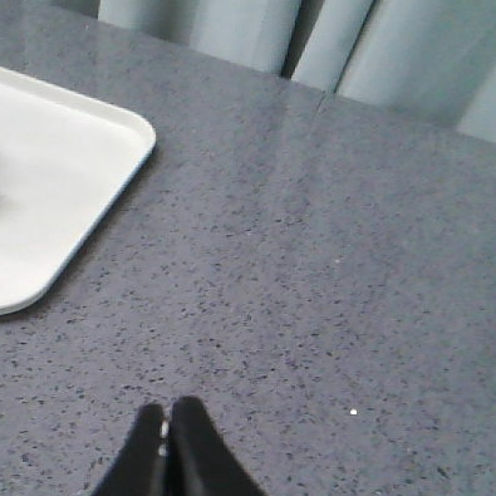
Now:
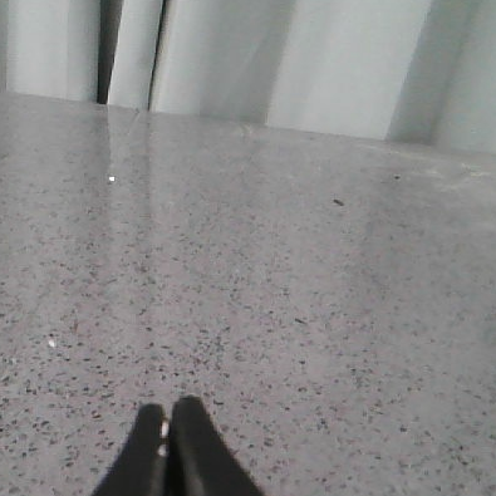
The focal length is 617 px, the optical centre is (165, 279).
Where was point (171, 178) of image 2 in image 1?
[342, 219]
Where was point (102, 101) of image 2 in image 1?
[288, 72]
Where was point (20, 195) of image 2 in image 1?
[190, 231]
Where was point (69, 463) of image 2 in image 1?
out of view
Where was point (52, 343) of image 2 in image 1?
hidden
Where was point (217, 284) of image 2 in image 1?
[365, 400]
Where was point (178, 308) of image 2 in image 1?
[321, 430]
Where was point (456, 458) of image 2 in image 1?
out of view
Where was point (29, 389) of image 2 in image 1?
out of view
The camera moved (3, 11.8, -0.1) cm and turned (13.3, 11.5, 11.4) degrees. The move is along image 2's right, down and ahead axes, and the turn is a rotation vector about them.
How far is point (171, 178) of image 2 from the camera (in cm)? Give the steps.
Match in image 1: (342, 219)
Lens distortion: small
Without the rotation = (342, 219) rotated by (-13.3, -11.5, -11.4) degrees = (213, 341)
Disparity in y = 341 - 178 = 163 px
Pixels from centre = 341 - 279 = 62 px
Depth = (focal length · move down - pixels from centre · move ahead) / disparity = (617 · 11.8 - 62 · (-0.1)) / 163 = (7280.6 - (-6.2)) / 163 = 7286.8 / 163 = 44.7 cm
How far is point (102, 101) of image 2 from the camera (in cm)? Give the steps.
Match in image 1: (288, 72)
Lens distortion: small
Without the rotation = (288, 72) rotated by (-13.3, -11.5, -11.4) degrees = (133, 217)
Disparity in y = 217 - 101 = 116 px
Pixels from centre = 217 - 279 = -62 px
Depth = (focal length · move down - pixels from centre · move ahead) / disparity = (617 · 11.8 - (-62) · (-0.1)) / 116 = (7280.6 - 6.2) / 116 = 7274.4 / 116 = 62.7 cm
